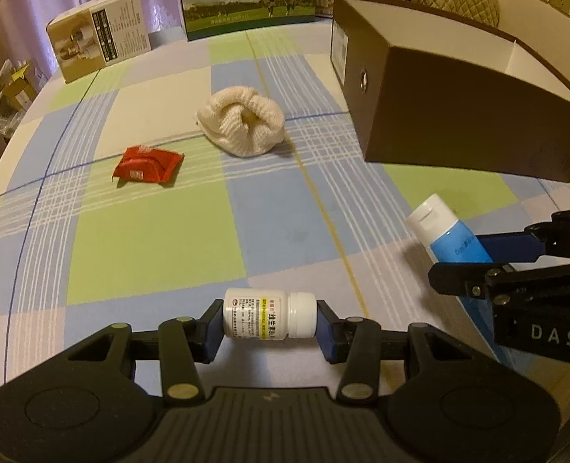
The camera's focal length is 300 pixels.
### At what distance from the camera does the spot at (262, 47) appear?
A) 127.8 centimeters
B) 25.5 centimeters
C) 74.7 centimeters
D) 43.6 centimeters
D

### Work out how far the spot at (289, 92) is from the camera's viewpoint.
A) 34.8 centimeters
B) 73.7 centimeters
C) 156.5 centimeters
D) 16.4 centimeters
A

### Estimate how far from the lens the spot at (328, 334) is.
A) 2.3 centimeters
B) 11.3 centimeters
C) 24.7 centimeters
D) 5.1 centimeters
B

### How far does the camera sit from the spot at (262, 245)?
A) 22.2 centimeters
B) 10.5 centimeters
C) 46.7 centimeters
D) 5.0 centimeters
A

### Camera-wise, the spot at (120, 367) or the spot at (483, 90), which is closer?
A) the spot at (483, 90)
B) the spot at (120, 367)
B

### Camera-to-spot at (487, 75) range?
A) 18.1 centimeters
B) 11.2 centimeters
A

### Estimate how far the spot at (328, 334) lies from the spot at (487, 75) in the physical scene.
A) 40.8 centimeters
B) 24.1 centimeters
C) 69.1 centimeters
B

